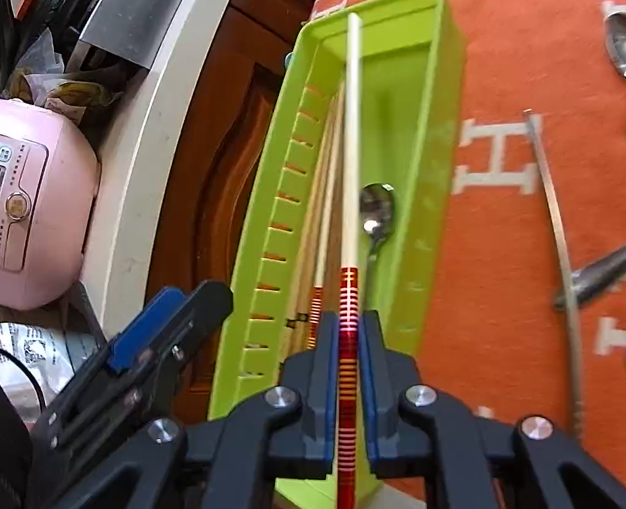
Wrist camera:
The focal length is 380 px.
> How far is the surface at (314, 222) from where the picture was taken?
Approximately 251 mm.
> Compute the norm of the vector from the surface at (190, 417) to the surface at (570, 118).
Approximately 409 mm.
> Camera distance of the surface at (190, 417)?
Approximately 358 mm.
